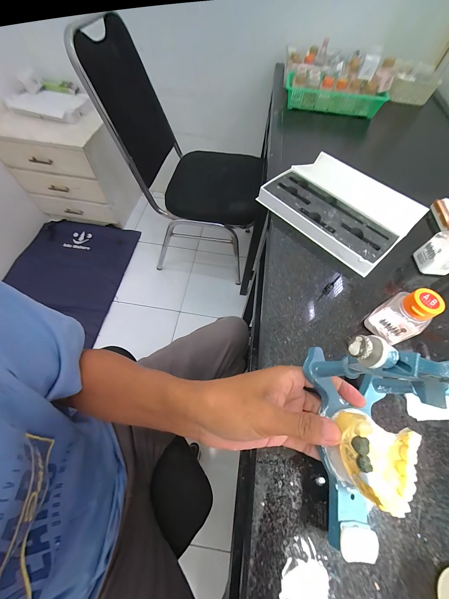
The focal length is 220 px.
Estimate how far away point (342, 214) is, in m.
0.361
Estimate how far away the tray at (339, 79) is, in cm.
74.5
